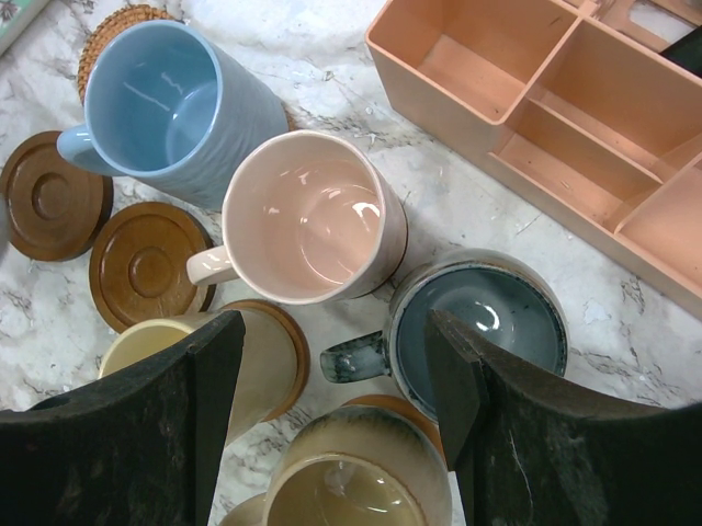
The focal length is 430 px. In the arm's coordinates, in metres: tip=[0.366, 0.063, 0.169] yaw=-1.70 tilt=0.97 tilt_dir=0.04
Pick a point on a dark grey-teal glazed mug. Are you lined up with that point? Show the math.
Dark grey-teal glazed mug: at (496, 295)
Where the gripper would land if it went straight down: (390, 305)
Offset right in the image ~ 0.068 m
Offset up in the image ~ 0.007 m
Image right, in the arm's axes = (cos(yaw), sin(yaw)) = (cos(-1.70), sin(-1.70)) = (-0.129, -0.992)
Image up, in the arm's axes = (-sin(yaw), cos(yaw)) = (0.992, -0.129)
Move = offset right * image right + offset up * image up = 0.068 * (-0.129, -0.992) + 0.007 * (0.992, -0.129) = (-0.002, -0.068) m
Target = tip + move = (0.366, 0.063) + (-0.002, -0.068) = (0.364, -0.005) m
Length of the move = sqrt((-0.002)**2 + (-0.068)**2) = 0.068 m
Lined up (within 0.02 m)? 0.068 >= 0.02, so no
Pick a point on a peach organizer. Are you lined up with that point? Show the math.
Peach organizer: at (568, 68)
Where the gripper would land if it went straight down: (390, 305)
Offset right in the image ~ 0.107 m
Offset up in the image ~ 0.131 m
Image right, in the arm's axes = (cos(yaw), sin(yaw)) = (cos(-1.70), sin(-1.70)) = (-0.129, -0.992)
Image up, in the arm's axes = (-sin(yaw), cos(yaw)) = (0.992, -0.129)
Move = offset right * image right + offset up * image up = 0.107 * (-0.129, -0.992) + 0.131 * (0.992, -0.129) = (0.116, -0.123) m
Target = tip + move = (0.366, 0.063) + (0.116, -0.123) = (0.482, -0.060) m
Length of the move = sqrt(0.116**2 + (-0.123)**2) = 0.169 m
Lined up (within 0.02 m)? 0.169 >= 0.02, so no
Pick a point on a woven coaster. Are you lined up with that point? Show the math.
Woven coaster: at (95, 38)
Where the gripper would land if it went straight down: (390, 305)
Offset right in the image ~ -0.242 m
Offset up in the image ~ 0.221 m
Image right, in the arm's axes = (cos(yaw), sin(yaw)) = (cos(-1.70), sin(-1.70)) = (-0.129, -0.992)
Image up, in the arm's axes = (-sin(yaw), cos(yaw)) = (0.992, -0.129)
Move = offset right * image right + offset up * image up = -0.242 * (-0.129, -0.992) + 0.221 * (0.992, -0.129) = (0.250, 0.212) m
Target = tip + move = (0.366, 0.063) + (0.250, 0.212) = (0.616, 0.275) m
Length of the move = sqrt(0.250**2 + 0.212**2) = 0.328 m
Lined up (within 0.02 m)? 0.328 >= 0.02, so no
